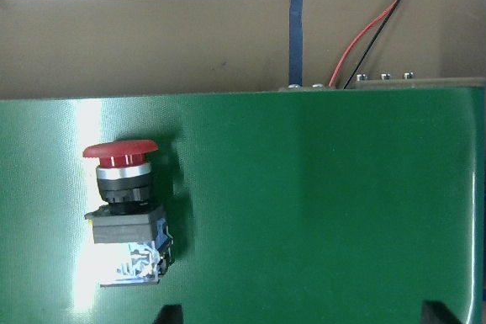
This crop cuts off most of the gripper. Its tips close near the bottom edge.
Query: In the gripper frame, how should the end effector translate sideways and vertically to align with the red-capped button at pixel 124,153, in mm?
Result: left by 93 millimeters, up by 61 millimeters
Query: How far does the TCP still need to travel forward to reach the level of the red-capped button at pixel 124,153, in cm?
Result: 6.2 centimeters
